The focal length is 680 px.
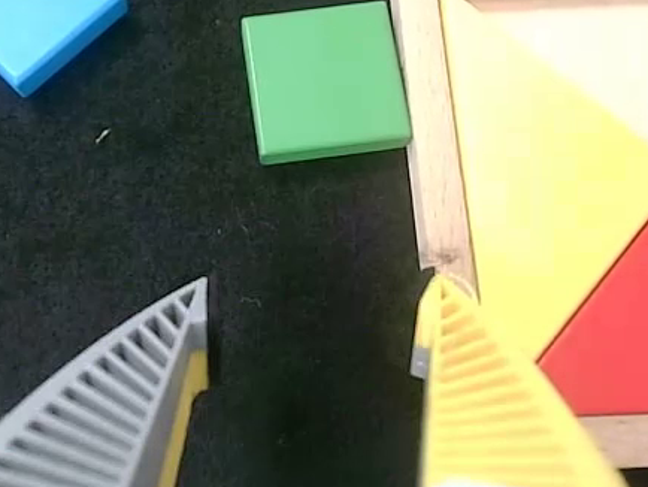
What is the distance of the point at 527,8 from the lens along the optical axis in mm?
170

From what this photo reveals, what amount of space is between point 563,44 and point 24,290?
0.14 metres

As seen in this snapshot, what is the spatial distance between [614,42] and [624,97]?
0.048ft

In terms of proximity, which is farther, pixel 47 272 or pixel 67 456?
pixel 47 272

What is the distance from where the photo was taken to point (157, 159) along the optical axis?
0.510 feet

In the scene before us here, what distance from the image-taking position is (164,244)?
0.499 feet

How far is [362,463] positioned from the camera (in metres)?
0.15

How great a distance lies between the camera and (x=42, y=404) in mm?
95

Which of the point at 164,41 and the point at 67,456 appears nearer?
the point at 67,456

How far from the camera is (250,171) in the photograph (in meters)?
0.16

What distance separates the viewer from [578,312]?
0.511 ft

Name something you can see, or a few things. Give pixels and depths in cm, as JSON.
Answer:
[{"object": "light-blue triangle", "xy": [26, 29], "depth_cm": 15.0}]

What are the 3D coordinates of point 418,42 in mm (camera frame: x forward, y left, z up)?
(161, -22, 47)

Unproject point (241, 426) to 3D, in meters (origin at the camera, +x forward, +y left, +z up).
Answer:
(0.147, 0.018, -0.039)

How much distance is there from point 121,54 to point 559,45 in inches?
4.17

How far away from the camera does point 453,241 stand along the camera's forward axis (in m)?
0.15
